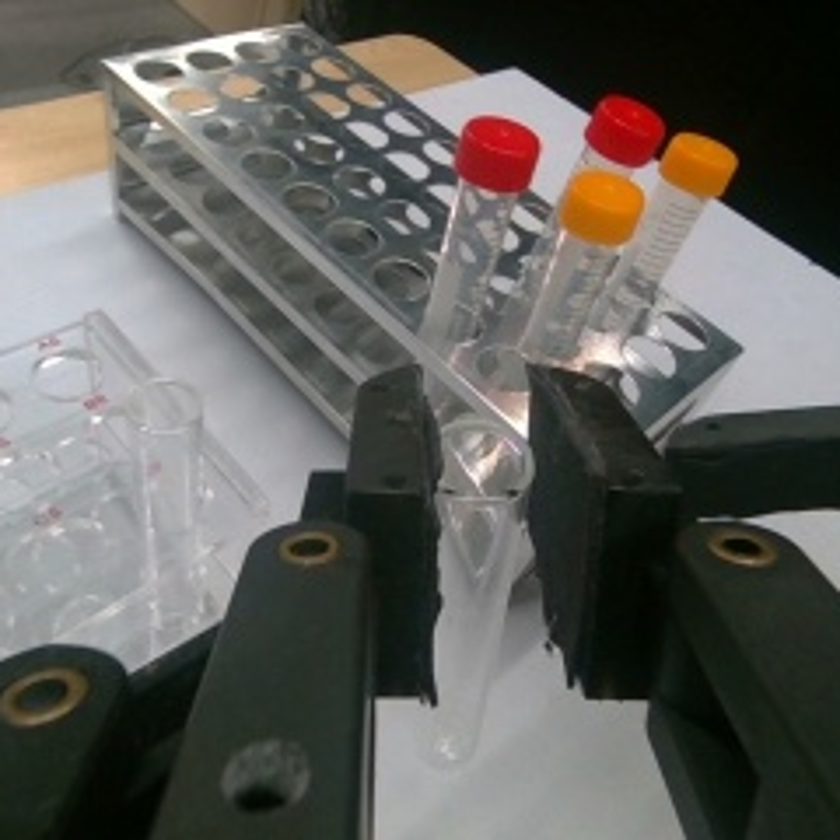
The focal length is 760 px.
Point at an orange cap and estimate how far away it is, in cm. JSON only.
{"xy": [603, 208], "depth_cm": 19.4}
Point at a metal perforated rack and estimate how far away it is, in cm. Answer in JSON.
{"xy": [281, 180], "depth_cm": 26.3}
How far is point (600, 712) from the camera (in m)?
0.240
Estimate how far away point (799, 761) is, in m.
0.049
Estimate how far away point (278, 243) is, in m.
0.275
